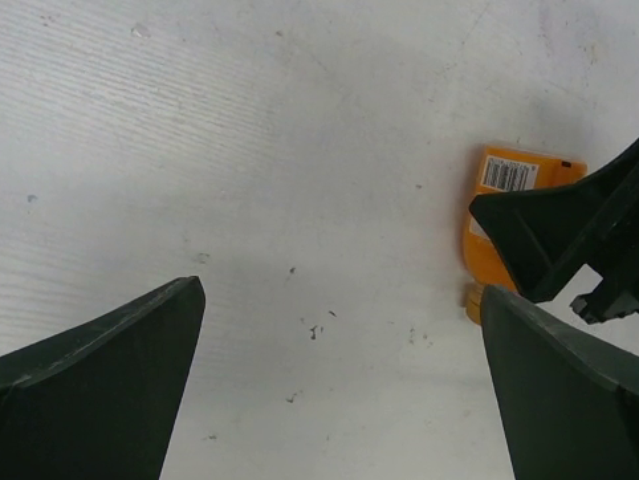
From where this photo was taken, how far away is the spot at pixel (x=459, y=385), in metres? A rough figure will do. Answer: 0.37
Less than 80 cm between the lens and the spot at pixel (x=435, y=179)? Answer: Yes.
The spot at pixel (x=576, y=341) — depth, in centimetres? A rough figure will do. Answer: 10
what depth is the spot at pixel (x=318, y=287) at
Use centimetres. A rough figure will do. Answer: 32
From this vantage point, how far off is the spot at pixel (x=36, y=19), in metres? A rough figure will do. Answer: 0.25
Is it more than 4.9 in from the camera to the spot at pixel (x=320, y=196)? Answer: Yes.
